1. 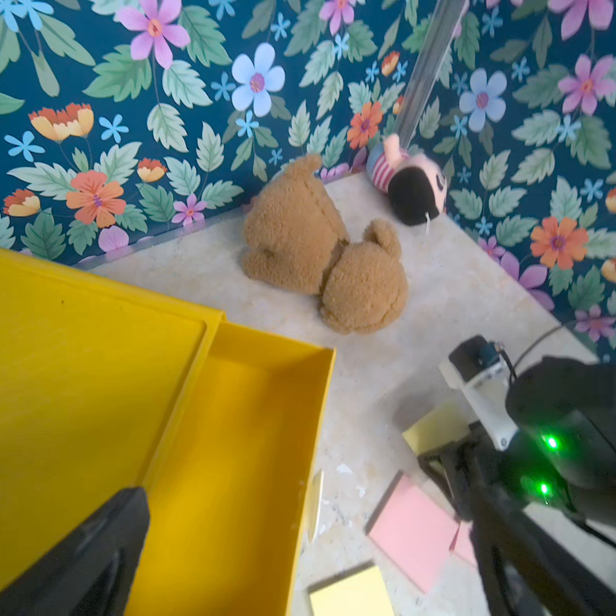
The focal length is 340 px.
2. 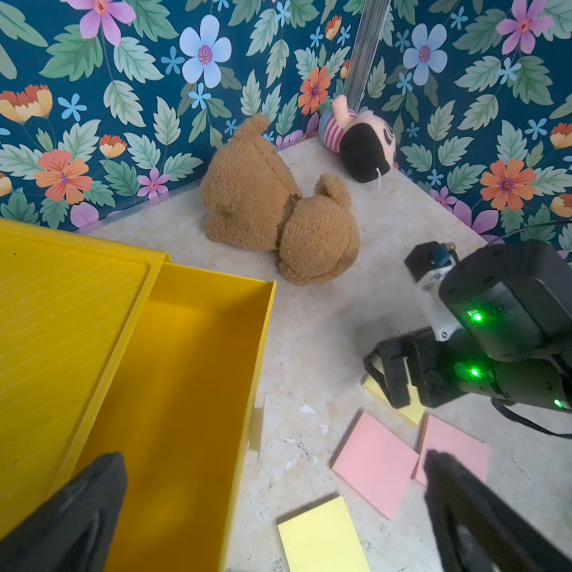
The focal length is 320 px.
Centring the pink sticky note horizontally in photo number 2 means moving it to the left.
